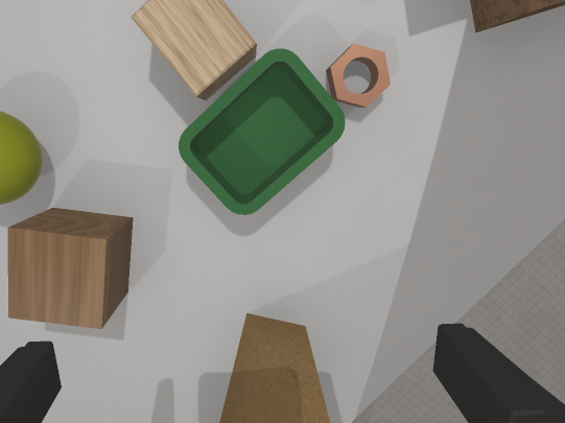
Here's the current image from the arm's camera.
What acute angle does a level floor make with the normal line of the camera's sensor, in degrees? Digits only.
77
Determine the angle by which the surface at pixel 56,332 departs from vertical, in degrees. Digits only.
90
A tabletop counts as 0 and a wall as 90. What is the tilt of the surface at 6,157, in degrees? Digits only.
49
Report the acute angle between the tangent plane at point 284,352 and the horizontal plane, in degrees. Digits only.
90
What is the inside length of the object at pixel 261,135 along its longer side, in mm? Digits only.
72
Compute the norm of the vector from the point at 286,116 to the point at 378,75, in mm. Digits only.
58
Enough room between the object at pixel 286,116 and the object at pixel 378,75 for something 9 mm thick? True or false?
false
